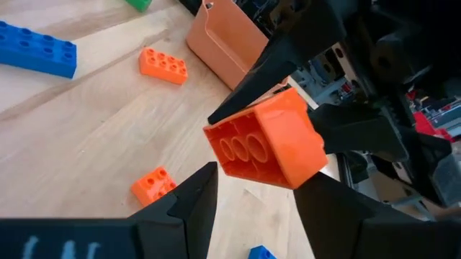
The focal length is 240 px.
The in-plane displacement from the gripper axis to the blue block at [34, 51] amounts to 18.9 centimetres left and 5.0 centimetres up.
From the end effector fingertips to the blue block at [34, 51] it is 23.2 centimetres.
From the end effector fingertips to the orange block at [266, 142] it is 2.7 centimetres.
